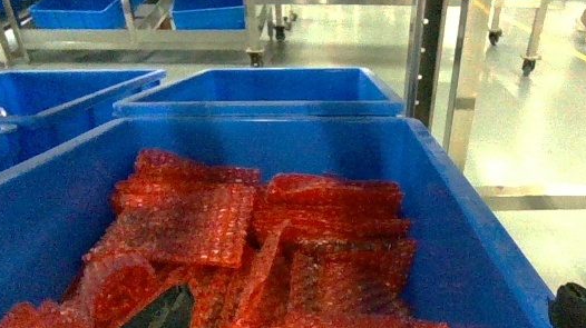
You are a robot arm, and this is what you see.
Input: The big blue bin seen at x=468, y=258, left of the hand or right of it?
Output: right
Input: How far ahead of the fingertips is the big blue bin seen at x=468, y=258, measured along the gripper's pointing direction? Measure in metres.
Output: 0.132
